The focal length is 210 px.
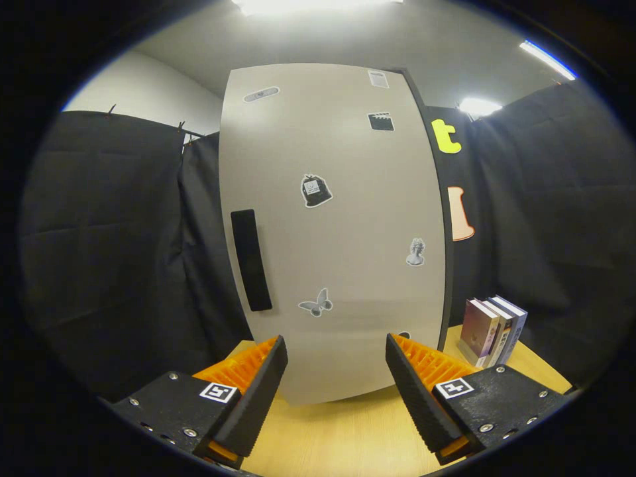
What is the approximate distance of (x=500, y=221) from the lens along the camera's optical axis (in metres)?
0.777

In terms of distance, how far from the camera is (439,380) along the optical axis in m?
0.070

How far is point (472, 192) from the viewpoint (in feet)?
2.777

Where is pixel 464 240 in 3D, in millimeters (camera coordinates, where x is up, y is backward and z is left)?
(-7, -867, -714)

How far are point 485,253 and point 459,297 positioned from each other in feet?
0.975

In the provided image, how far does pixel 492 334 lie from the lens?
1.186ft

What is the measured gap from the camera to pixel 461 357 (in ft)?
1.547

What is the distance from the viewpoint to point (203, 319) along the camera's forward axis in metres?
0.915

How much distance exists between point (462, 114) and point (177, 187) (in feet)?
5.509

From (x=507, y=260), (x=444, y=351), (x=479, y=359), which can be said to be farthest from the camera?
(x=507, y=260)

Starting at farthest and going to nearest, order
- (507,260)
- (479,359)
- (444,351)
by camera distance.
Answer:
(507,260), (444,351), (479,359)

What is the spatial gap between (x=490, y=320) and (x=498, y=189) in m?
0.824

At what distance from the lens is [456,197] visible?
869 millimetres

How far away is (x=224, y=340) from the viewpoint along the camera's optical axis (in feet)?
3.018

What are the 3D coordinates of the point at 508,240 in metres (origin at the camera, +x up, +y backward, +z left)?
(-0.009, -0.740, -0.938)

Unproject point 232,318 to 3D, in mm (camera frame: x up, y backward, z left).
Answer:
(-449, -924, 430)

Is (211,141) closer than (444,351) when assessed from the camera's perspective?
No

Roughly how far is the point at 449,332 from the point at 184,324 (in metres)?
1.198

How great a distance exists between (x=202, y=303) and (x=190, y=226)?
446 millimetres

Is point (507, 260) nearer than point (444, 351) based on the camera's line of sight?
No

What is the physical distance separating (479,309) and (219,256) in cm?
104.4

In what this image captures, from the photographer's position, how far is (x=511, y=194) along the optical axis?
694 millimetres
